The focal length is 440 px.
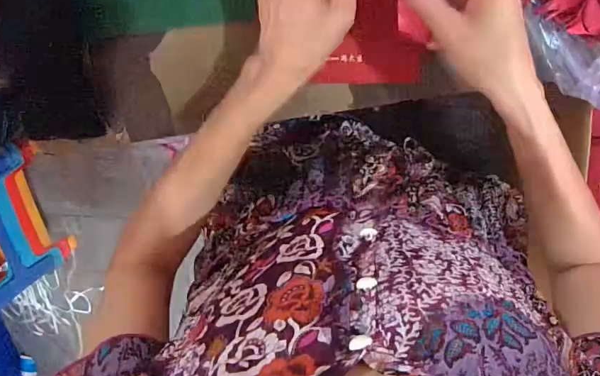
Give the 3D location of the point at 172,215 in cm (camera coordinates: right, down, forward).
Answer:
(-10.8, 2.5, 36.0)

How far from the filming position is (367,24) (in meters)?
0.351

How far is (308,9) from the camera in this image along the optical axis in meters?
0.280

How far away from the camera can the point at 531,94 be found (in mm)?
262

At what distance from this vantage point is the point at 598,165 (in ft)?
1.852

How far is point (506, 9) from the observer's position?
0.800 ft

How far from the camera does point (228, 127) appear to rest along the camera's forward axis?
338 mm

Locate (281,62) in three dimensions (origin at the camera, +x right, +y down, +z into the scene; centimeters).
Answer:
(-1.4, -8.9, 30.4)

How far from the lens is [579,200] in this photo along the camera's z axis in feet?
1.016

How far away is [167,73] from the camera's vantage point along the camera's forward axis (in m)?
0.399

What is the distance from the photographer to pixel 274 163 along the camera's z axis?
1.616 ft

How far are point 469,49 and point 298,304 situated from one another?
7.69 inches

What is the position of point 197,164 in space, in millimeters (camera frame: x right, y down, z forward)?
(-83, -18, 349)
